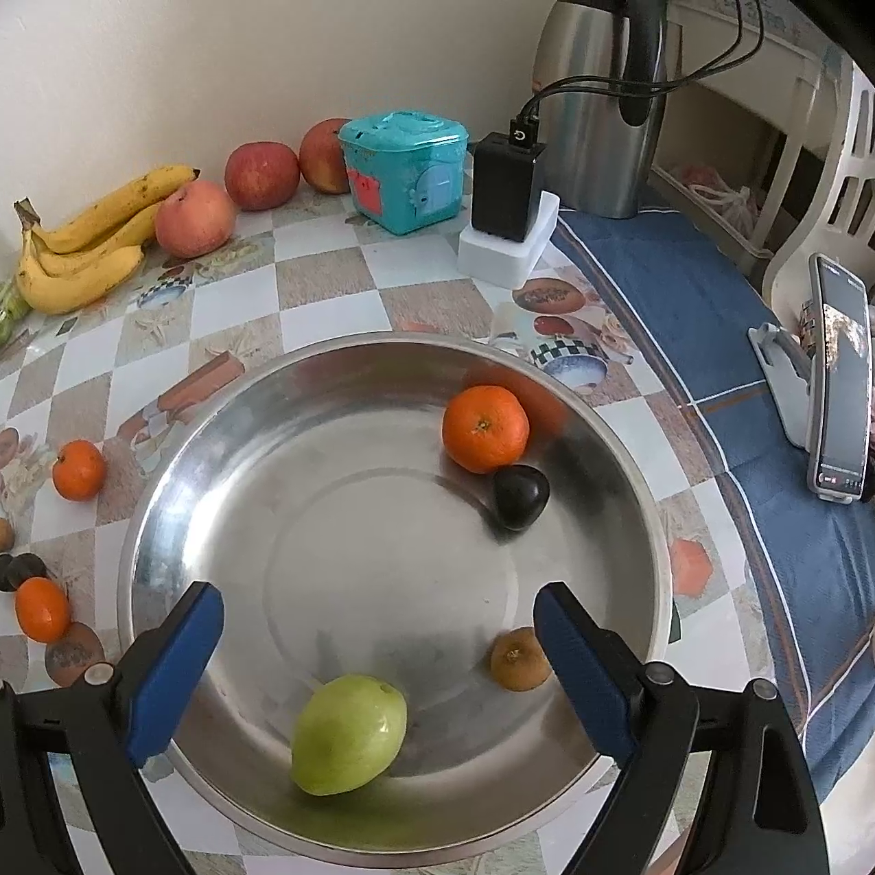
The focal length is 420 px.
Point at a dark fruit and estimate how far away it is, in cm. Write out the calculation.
Position in the image: (520, 487)
Opposite edges: (520, 464), (520, 530)
Size in pixels = 530 - 464 = 66 px
Physical size ≈ 2.8 cm
Distance = focal length * physical size / size in pixels = 420 * 2.8 / 66 = 17.8 cm
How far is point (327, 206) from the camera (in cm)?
32.9
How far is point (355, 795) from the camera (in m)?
0.136
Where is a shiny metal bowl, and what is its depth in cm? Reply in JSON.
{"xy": [314, 493], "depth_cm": 20.4}
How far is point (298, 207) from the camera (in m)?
0.335
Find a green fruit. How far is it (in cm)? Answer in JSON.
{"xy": [348, 732], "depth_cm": 12.5}
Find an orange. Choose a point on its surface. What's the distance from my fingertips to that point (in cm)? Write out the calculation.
Where the fingertips would meet: at (379, 587), depth ≈ 12.9 cm
Orange: at (486, 425), depth ≈ 17.4 cm
Ahead = object depth - fingertip depth = 17.4 - 12.9 = 4.5 cm
Right of the fingertips ≈ 4.6 cm
Down from the fingertips ≈ -5.6 cm
Straight-line distance = sqrt(ahead^2 + right^2 + down^2) = sqrt(4.5^2 + 4.6^2 + (-5.6)^2) = 8.5 cm
